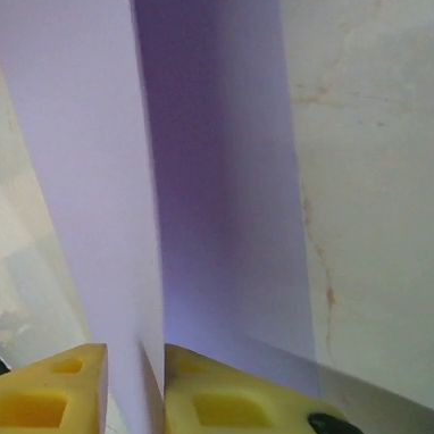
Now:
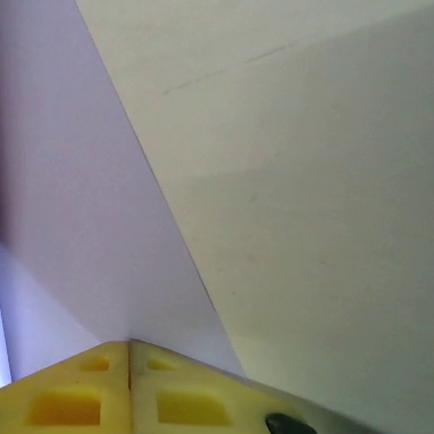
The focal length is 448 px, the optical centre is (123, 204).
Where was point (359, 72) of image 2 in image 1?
out of view
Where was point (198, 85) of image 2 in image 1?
out of view
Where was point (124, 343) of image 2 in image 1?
on the gripper
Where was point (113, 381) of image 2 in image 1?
on the gripper
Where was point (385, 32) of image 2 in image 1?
out of view
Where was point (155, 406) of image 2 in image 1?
on the gripper
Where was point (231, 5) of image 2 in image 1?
out of view
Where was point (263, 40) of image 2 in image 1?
out of view
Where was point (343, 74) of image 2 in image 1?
out of view
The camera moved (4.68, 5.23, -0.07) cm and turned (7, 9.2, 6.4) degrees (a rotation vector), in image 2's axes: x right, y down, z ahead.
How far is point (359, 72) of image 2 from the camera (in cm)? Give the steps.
In image 1: out of view, so can't triangulate
Estimated depth ~ 4.5 cm
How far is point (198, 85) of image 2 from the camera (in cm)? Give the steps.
In image 1: out of view, so can't triangulate
Estimated depth ~ 5.8 cm
